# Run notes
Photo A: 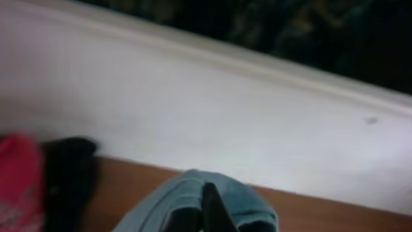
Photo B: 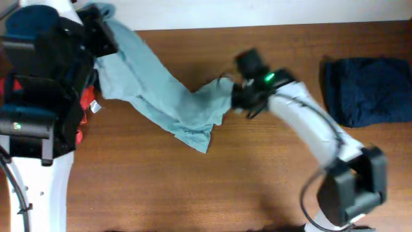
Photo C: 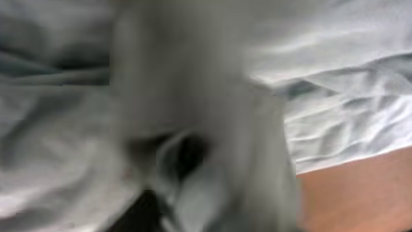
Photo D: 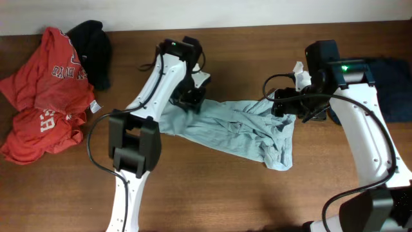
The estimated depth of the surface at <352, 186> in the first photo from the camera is 731mm.
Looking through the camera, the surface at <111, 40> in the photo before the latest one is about 112mm away.
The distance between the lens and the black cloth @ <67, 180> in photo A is 536mm.
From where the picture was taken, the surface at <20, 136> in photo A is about 519mm away.
